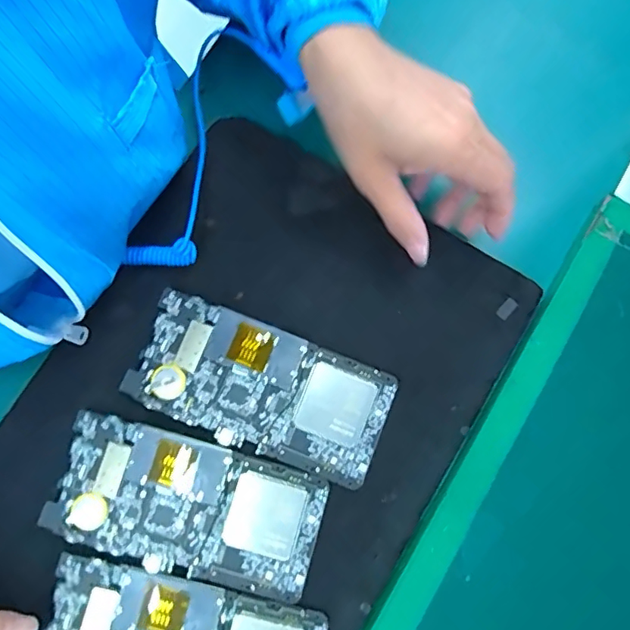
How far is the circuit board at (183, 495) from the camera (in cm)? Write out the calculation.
Edge pixels: (62, 476), (313, 553)
Actual size ≈ 15.4 cm
Size in the image = sqrt((313 - 62)^2 + (553 - 476)^2) = 263 px
Focal length ≈ 530 px
Distance = focal length * actual size / size in the image = 530 * 15.4 / 263 = 31.0 cm
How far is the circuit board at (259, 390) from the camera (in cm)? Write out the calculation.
Edge pixels: (147, 346), (379, 437)
Actual size ≈ 15.3 cm
Size in the image = sqrt((379 - 147)^2 + (437 - 346)^2) = 249 px
Distance = focal length * actual size / size in the image = 530 * 15.3 / 249 = 32.6 cm
